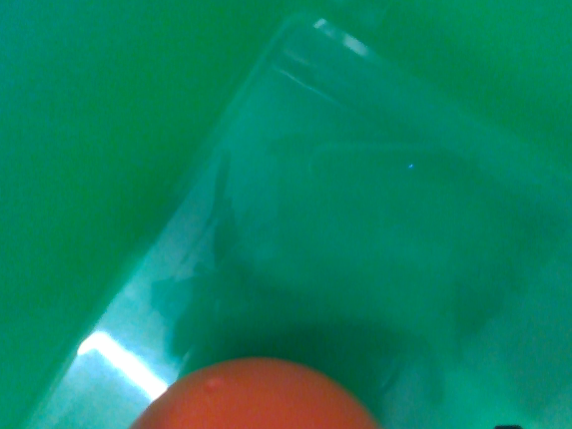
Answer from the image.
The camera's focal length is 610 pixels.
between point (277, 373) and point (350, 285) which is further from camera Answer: point (350, 285)
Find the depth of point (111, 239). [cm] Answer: 16.2 cm
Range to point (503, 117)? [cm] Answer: 16.5 cm
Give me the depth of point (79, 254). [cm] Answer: 15.2 cm
